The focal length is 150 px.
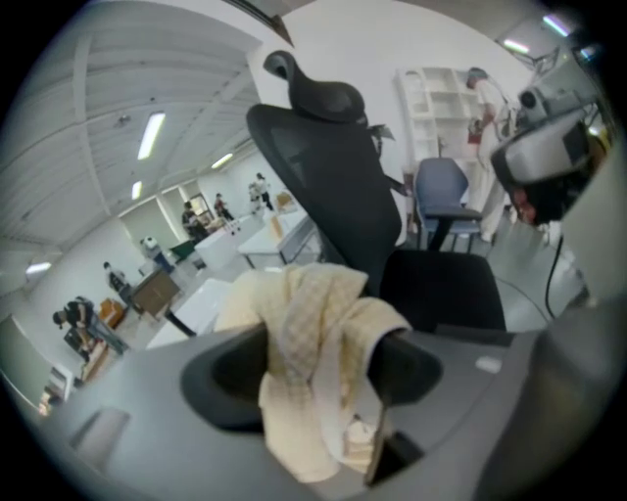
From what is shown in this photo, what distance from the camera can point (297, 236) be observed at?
1.23m

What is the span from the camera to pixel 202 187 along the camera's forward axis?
173.98 inches

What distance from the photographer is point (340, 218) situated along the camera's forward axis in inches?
9.81

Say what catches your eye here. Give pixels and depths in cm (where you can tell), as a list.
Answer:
- clothing [313, 332]
- office chair [333, 177]: 24.9 cm

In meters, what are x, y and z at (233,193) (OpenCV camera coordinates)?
(-2.922, -2.069, 4.722)

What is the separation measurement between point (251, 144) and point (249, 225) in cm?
280.3

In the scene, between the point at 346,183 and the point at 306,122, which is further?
the point at 346,183

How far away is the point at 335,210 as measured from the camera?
241 mm

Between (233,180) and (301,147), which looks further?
(233,180)

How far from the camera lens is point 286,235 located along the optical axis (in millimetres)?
1083

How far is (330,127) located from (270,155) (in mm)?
210

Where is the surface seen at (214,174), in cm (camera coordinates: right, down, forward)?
(-357.0, -269.9, 428.8)

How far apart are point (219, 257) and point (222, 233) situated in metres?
0.52

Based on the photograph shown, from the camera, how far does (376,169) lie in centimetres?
42.1

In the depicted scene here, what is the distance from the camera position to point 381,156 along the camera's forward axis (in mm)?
712

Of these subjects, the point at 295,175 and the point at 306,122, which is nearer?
the point at 295,175

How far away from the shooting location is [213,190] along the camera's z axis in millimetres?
4535

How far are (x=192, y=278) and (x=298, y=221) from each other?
3007 millimetres
